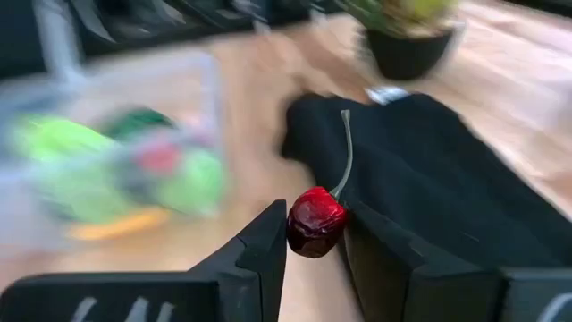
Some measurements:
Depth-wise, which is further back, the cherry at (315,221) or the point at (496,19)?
The point at (496,19) lies farther out.
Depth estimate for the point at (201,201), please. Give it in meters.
Maybe 0.205 m.
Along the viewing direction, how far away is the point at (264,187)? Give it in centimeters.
22.8 cm or so.
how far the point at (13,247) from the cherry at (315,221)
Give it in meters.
Straight line: 0.213 m.
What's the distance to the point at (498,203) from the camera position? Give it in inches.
Depth: 7.0 in.
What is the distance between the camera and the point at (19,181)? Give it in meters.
Its depth is about 0.144 m.
